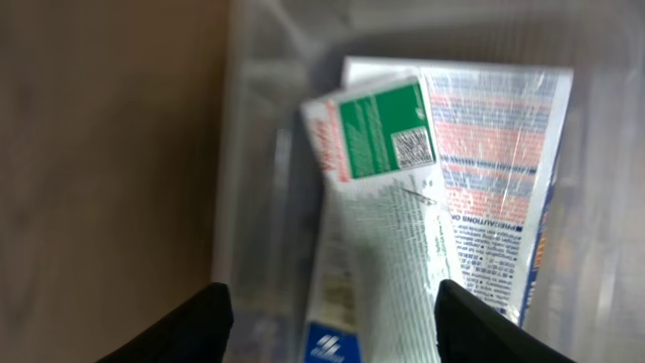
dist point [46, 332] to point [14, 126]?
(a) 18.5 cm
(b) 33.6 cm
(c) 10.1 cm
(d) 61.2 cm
a

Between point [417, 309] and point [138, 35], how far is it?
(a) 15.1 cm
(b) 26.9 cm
b

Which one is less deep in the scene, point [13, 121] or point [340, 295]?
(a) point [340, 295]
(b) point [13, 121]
a

